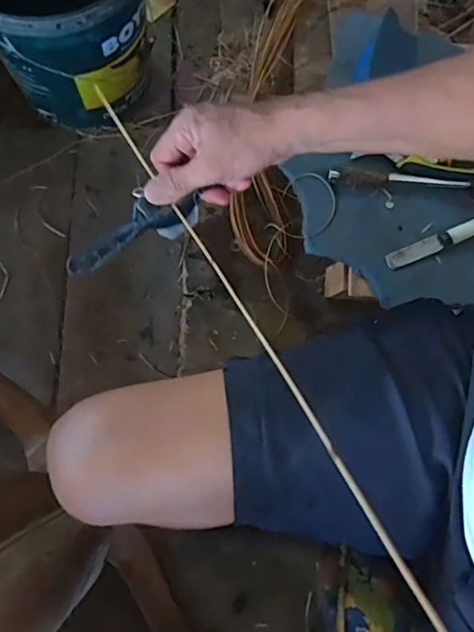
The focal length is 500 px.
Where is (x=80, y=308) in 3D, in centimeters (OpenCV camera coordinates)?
(-27.1, -1.5, 86.2)

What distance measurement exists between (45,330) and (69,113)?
1.353 feet

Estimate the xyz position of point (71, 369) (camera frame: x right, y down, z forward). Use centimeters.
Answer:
(-27.8, 8.8, 84.9)

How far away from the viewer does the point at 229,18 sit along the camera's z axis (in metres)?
1.037

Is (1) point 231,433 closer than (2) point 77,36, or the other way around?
(1) point 231,433

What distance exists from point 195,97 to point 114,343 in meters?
0.525

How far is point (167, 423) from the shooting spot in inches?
15.35

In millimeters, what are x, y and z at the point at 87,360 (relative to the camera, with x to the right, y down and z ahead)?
(-253, 74, 852)

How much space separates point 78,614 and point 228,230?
0.645 metres

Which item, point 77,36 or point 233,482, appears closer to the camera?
point 233,482

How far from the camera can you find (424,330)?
0.489 m

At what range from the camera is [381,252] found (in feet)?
2.401

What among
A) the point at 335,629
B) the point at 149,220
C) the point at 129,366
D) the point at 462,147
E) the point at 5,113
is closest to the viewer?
the point at 462,147

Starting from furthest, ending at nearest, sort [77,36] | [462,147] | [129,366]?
[129,366] → [77,36] → [462,147]

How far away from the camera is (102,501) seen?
0.397 meters

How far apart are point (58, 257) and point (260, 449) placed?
2.033 feet

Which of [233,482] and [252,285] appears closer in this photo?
[233,482]

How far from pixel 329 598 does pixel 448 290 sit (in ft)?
1.438

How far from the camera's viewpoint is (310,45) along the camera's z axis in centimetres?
98.4

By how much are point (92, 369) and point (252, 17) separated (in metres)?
0.791

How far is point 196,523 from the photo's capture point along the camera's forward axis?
17.13 inches

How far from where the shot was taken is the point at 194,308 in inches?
34.96

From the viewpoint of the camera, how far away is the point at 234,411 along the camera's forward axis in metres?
0.396
